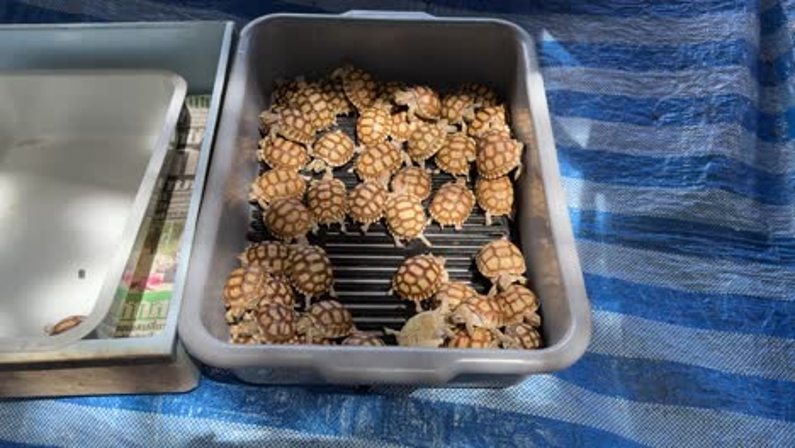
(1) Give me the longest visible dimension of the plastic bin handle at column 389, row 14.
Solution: 111 millimeters.
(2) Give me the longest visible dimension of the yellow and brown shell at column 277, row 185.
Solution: 64 millimeters.
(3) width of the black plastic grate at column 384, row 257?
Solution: 281 millimeters.
